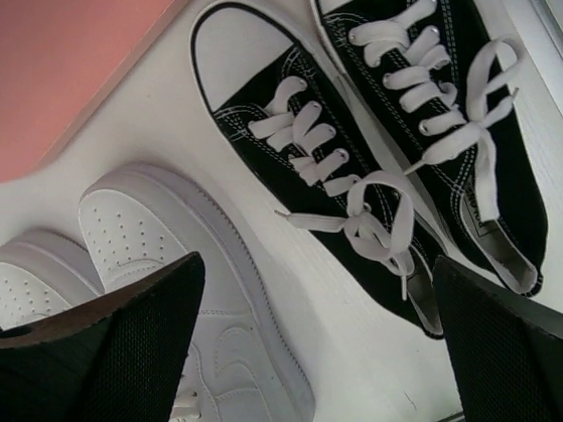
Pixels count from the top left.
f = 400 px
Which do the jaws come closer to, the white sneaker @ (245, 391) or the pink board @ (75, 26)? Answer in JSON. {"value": "white sneaker"}
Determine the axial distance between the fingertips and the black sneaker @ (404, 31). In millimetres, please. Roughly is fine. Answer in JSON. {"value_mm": 129}
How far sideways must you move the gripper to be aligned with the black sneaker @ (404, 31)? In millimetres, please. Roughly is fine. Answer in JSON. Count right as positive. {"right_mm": 46}
